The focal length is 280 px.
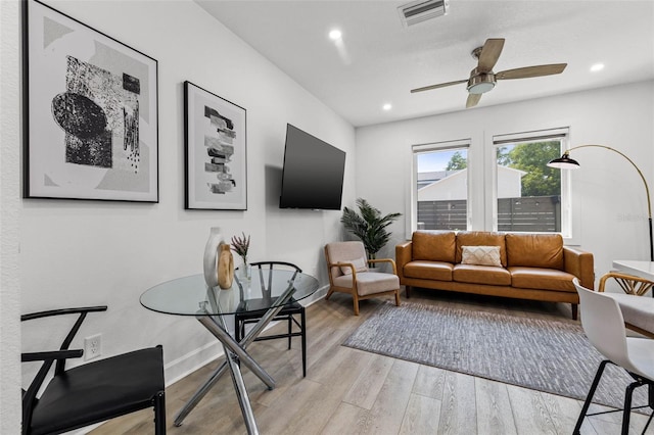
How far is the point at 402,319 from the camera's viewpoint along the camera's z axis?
3.14m

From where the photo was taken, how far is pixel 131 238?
1755 mm

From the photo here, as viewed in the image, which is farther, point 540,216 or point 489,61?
point 540,216

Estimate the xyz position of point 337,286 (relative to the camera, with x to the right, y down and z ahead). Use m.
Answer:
(0.14, 0.89, 3.56)

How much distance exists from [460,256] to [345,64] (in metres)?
3.11

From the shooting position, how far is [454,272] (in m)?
3.65

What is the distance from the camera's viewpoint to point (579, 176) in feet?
12.4

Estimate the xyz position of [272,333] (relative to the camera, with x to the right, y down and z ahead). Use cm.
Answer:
(-55, 117, 277)

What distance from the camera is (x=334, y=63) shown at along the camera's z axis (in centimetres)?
305

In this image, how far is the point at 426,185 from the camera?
4852 mm

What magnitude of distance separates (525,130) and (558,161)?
964 mm

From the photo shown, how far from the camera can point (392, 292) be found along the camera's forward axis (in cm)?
352

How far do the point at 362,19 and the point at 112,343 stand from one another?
9.81 ft

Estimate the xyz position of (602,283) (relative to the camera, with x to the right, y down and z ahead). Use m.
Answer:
(2.16, 0.52, 2.17)

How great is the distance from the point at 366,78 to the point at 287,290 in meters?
2.85

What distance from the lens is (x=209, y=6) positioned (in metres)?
2.21

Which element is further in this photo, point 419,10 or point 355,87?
point 355,87

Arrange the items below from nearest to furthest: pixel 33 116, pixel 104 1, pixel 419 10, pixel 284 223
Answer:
pixel 33 116, pixel 104 1, pixel 419 10, pixel 284 223

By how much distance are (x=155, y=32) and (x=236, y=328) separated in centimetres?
219

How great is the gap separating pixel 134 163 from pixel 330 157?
237 cm

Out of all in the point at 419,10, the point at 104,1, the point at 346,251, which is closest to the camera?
the point at 104,1

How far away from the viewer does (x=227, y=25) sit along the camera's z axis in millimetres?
2432

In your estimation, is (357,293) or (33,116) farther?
(357,293)
